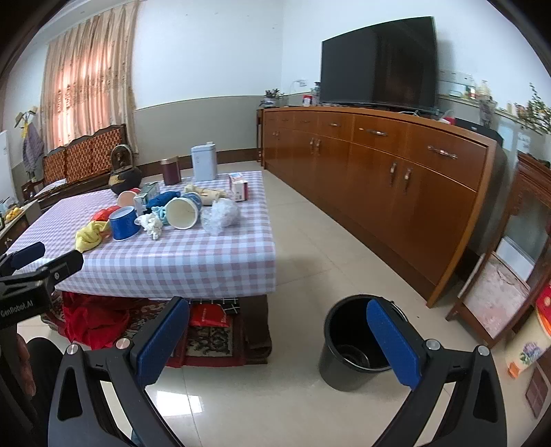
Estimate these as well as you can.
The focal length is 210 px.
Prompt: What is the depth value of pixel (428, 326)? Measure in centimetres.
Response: 67.1 centimetres

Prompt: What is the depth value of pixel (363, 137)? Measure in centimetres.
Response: 97.9 centimetres

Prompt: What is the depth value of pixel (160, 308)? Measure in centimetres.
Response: 63.6 centimetres

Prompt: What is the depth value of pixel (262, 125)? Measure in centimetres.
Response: 235.1 centimetres

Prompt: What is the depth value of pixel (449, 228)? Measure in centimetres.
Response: 63.7 centimetres

